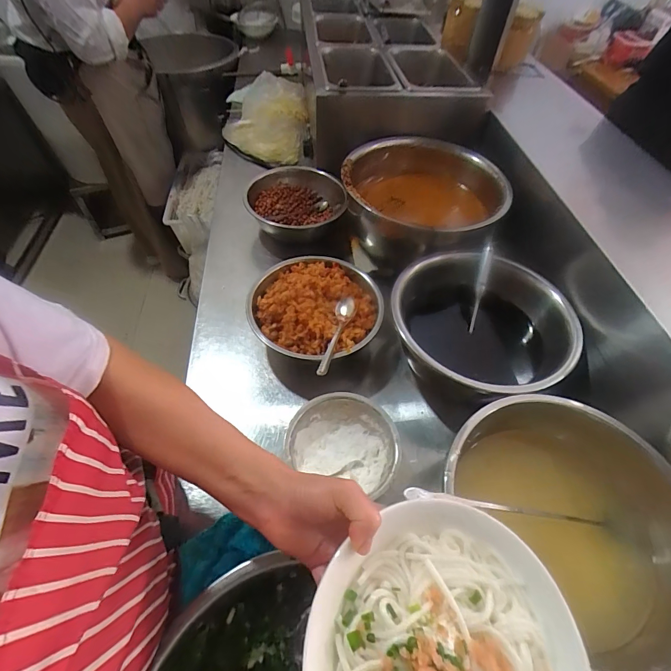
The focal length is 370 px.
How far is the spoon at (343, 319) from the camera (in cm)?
55.1
